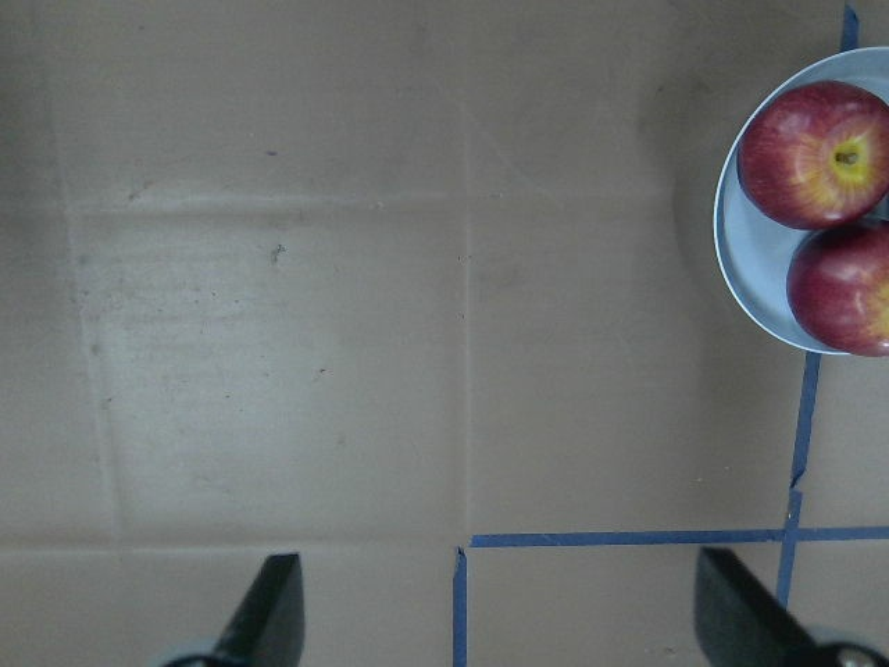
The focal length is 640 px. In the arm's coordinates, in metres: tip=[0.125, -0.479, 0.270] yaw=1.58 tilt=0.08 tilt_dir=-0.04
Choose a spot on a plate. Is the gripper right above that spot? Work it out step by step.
Plate: at (743, 264)
Spot straight below the gripper: (468, 350)
Offset right in the picture ≈ 0.176 m
Offset up in the picture ≈ 0.054 m
Picture right, in the arm's axes = (cos(yaw), sin(yaw)) = (cos(1.58), sin(1.58)) = (-0.009, 1.000)
Picture up, in the arm's axes = (-sin(yaw), cos(yaw)) = (-1.000, -0.009)
Move = offset right × picture right + offset up × picture up = 0.176 × (-0.009, 1.000) + 0.054 × (-1.000, -0.009) = (-0.056, 0.176) m
Target = tip + move = (0.125, -0.479) + (-0.056, 0.176) = (0.069, -0.303) m
Length of the move = √((-0.056)² + 0.176²) = 0.185 m
Lined up (within 0.02 m)? 0.185 ≥ 0.02, so no
